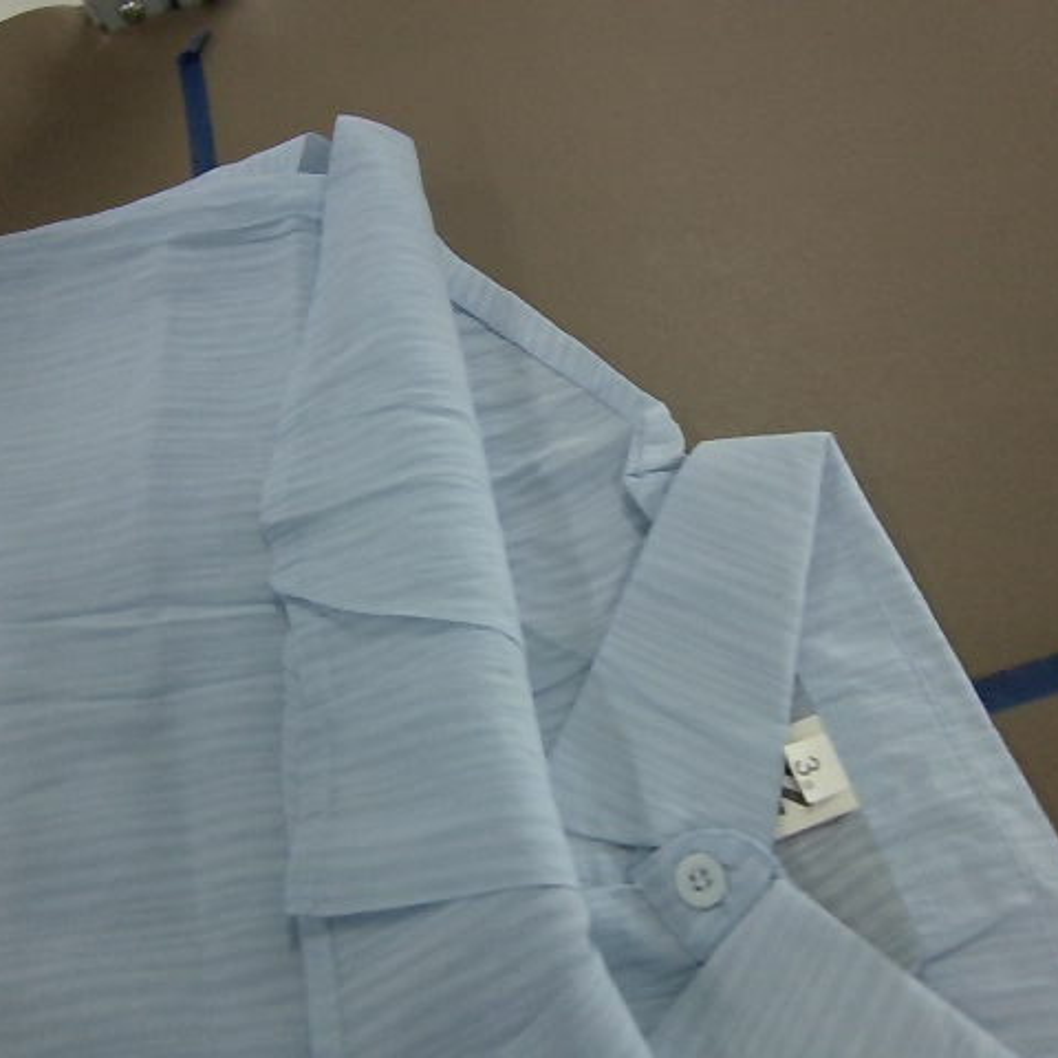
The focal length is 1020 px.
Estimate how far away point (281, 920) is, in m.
0.255
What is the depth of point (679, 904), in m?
0.244
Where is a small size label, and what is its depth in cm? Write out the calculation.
Pixel: (816, 794)
Endpoints: (787, 743), (819, 822)
Apparent span = sqrt((819 - 787)**2 + (822 - 743)**2) = 85 px
Physical span ~ 2.1 cm
Distance from the camera = focal length * physical span / apparent span = 1020 * 2.1 / 85 = 25.2 cm
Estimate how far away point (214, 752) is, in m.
0.279
